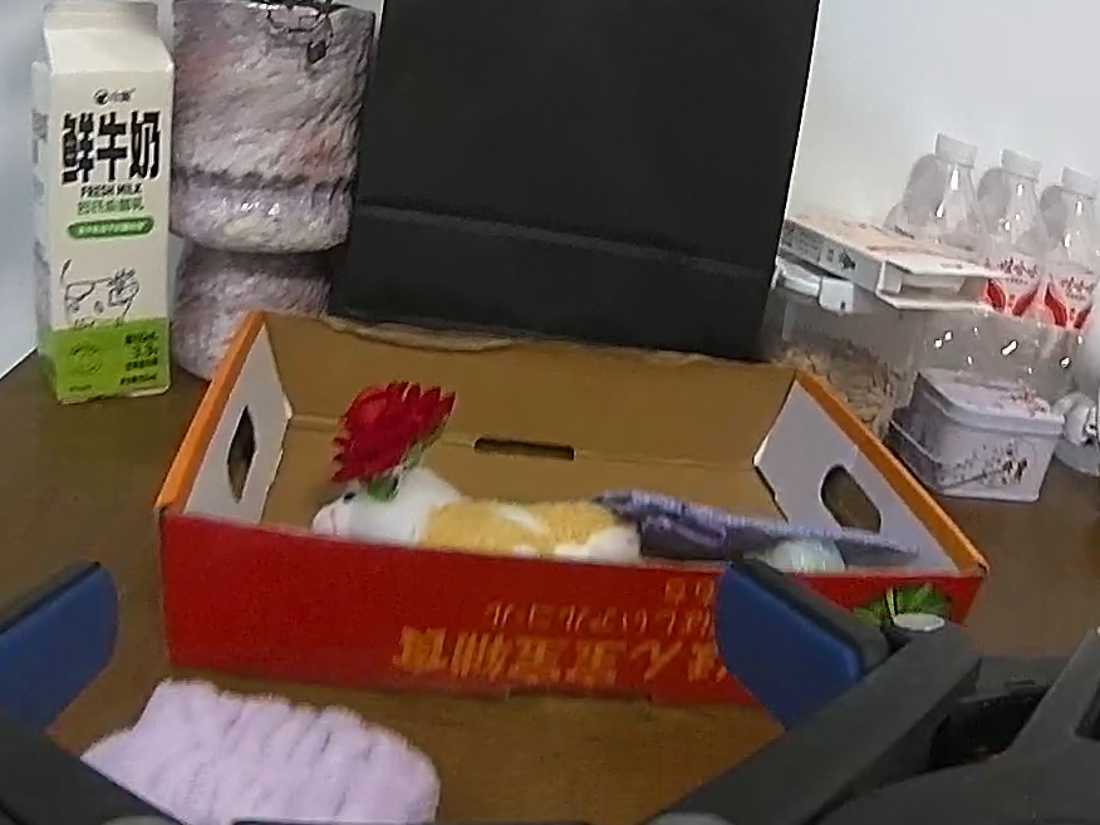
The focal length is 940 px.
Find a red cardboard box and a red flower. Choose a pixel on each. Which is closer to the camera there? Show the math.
Red cardboard box: pixel (497, 629), depth ≈ 32.3 cm
Red flower: pixel (392, 430), depth ≈ 38.3 cm
Compare the depths: 32.3 < 38.3
Closer to the camera: red cardboard box
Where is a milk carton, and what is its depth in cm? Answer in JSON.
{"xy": [103, 205], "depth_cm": 50.5}
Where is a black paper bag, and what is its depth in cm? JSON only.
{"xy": [579, 116], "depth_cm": 52.3}
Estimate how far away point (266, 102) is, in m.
0.514
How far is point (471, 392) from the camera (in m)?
0.536
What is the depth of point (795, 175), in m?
0.629
